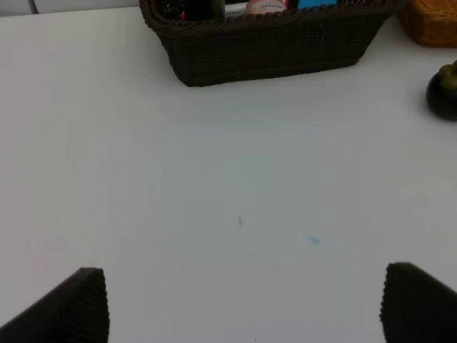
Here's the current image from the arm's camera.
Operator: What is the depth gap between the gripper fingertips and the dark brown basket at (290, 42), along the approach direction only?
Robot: around 39.8 centimeters
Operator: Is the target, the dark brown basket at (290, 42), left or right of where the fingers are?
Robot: right
